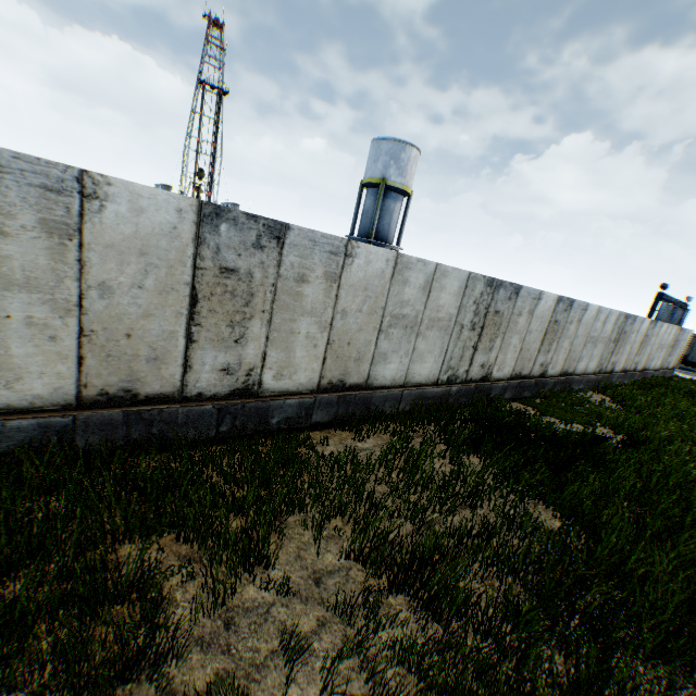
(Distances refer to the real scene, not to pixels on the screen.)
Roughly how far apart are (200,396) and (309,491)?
2240 mm

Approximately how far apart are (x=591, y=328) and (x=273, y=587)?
14840mm

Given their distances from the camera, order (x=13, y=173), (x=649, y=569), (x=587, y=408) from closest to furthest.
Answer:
1. (x=13, y=173)
2. (x=649, y=569)
3. (x=587, y=408)

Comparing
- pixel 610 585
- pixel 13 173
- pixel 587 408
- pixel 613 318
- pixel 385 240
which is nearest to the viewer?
pixel 13 173

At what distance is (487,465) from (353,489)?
10.3 feet

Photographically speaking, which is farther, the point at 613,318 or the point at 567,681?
the point at 613,318

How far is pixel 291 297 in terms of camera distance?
19.1 feet

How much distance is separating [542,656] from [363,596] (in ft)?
5.83

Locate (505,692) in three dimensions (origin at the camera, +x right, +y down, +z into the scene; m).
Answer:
(1.37, 2.99, 3.03)

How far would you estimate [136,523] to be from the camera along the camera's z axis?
12.0 ft

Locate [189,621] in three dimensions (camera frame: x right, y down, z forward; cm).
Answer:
(-147, 254, 324)

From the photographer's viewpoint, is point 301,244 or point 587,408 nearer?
point 301,244

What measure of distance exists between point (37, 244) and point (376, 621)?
17.8 feet

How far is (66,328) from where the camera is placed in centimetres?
423

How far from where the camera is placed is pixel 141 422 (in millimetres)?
5062

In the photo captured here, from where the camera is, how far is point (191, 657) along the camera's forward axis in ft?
9.76

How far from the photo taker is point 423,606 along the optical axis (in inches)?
145

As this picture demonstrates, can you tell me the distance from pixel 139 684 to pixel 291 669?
1.18 metres

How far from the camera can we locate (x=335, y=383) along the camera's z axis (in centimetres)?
701

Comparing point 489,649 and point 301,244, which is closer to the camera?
point 489,649

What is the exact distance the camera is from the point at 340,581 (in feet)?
13.0

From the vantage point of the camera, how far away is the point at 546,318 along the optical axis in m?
11.3

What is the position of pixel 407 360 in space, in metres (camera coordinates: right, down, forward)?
(1.37, 0.29, 8.04)
